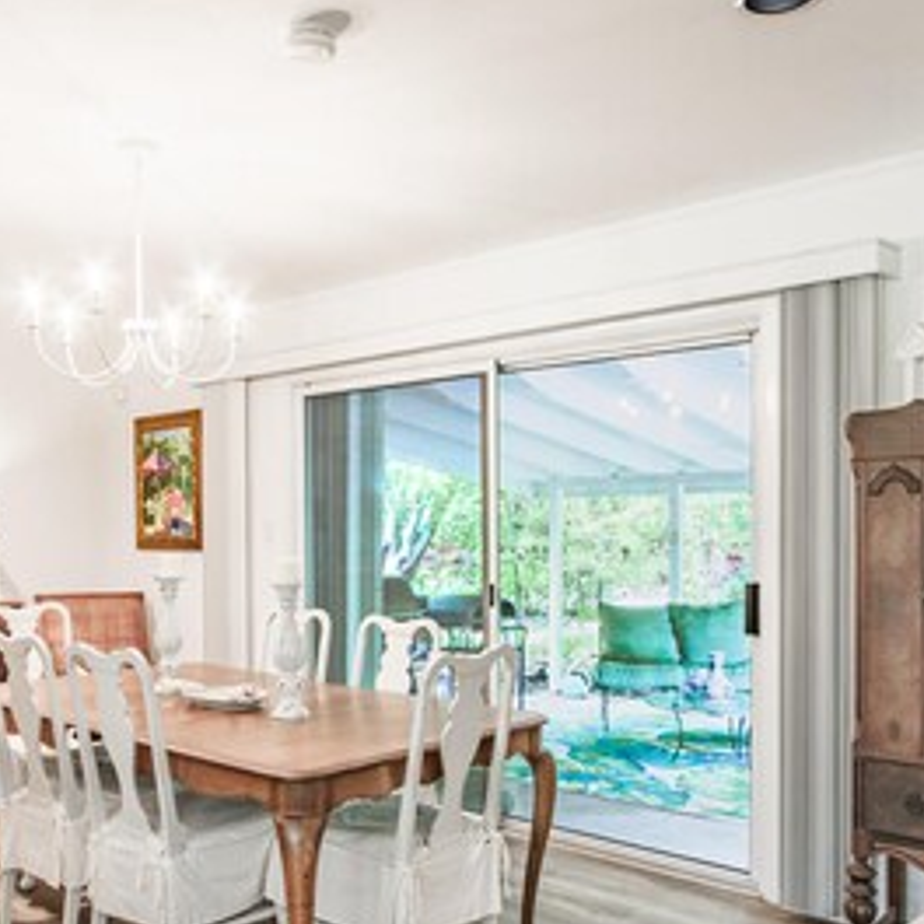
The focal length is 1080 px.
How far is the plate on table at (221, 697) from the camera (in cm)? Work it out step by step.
Edges: (179, 695), (264, 697)
Real span ≈ 26.7 cm
Apparent span = √((264 - 179)² + (697 - 695)²) = 85 px
Depth = focal length × real span / apparent span = 1080 × 26.7 / 85 = 339.2 cm
